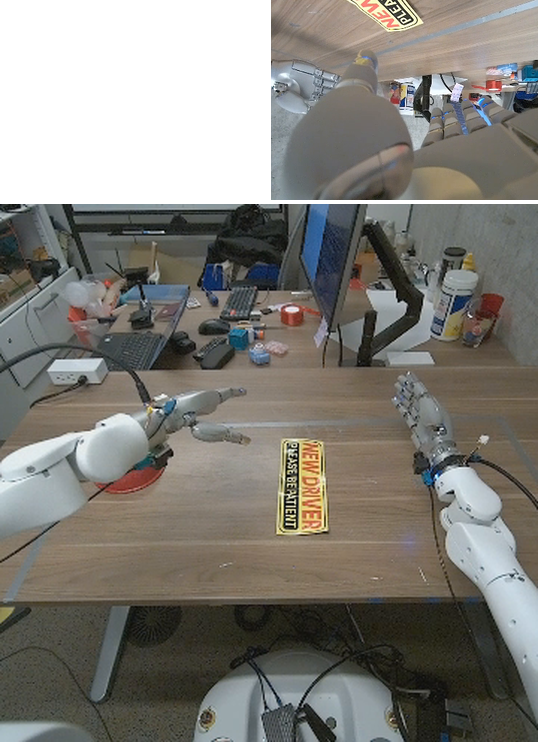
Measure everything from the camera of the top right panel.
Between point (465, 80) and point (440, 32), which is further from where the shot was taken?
point (465, 80)

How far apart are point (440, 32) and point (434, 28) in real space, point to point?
0.024 m

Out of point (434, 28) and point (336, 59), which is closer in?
point (434, 28)

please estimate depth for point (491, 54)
0.440 m

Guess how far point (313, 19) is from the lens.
0.382 m

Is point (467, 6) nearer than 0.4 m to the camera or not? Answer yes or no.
yes

